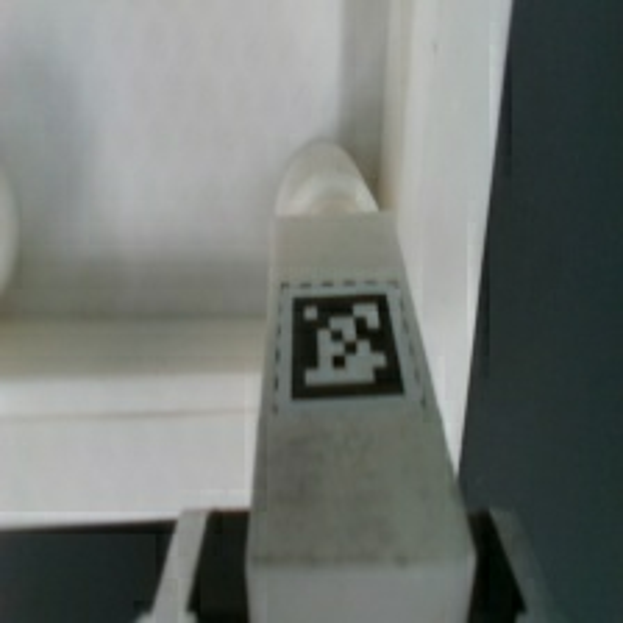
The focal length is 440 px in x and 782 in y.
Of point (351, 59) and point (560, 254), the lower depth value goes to point (351, 59).
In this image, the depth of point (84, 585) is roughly 17.4cm.
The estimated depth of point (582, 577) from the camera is 19.8cm.
